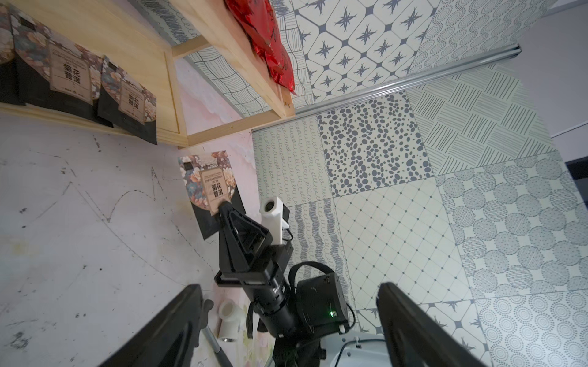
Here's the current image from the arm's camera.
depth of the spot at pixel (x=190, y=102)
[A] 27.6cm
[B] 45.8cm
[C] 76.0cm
B
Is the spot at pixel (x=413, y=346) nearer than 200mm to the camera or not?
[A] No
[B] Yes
B
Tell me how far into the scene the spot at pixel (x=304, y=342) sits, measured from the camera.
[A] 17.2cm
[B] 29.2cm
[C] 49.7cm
B
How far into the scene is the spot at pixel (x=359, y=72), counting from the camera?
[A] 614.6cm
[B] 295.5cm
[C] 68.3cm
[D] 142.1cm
C
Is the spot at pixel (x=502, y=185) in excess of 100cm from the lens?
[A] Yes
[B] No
B
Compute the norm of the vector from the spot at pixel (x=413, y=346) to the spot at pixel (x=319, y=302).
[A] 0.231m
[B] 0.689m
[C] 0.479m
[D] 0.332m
A
